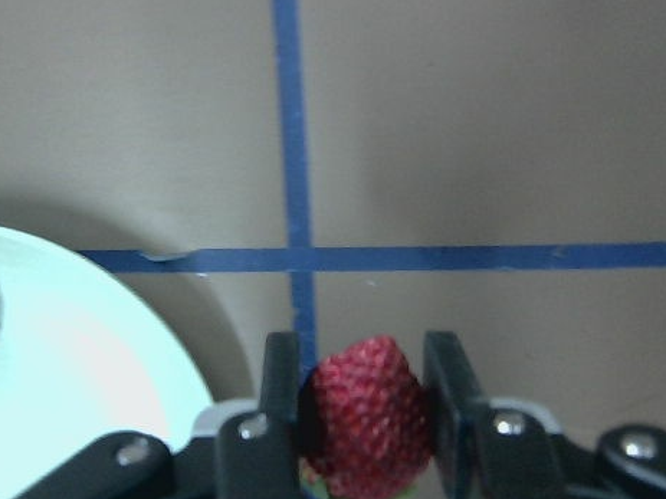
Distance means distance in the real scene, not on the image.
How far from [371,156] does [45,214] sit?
13.2 centimetres

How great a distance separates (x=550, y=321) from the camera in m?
0.267

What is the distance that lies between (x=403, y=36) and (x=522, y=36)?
0.043 meters

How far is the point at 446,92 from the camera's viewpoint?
0.248m

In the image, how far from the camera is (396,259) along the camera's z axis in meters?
0.264

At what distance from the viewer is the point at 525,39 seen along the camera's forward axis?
24.3cm

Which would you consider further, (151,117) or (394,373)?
(151,117)

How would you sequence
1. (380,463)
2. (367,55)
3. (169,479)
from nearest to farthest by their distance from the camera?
(169,479)
(380,463)
(367,55)

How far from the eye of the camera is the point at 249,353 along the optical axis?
275 millimetres

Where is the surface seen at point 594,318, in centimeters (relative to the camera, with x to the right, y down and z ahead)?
(10.2, 2.7, 26.6)

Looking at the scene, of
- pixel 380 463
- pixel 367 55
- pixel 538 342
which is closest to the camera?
pixel 380 463

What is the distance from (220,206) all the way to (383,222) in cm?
6.4

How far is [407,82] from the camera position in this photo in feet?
0.814

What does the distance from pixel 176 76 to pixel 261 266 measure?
80mm

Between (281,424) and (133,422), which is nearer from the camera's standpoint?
(281,424)

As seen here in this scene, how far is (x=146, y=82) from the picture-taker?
25.2cm

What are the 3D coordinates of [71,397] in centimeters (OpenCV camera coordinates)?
(-10.8, 6.1, 27.8)

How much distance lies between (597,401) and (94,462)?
0.222m

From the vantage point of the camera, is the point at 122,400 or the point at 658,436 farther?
the point at 122,400

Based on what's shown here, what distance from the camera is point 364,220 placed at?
26.1cm

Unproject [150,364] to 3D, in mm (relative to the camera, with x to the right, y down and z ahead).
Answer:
(-72, 45, 266)

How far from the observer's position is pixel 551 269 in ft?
0.859

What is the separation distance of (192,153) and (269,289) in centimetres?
6.2
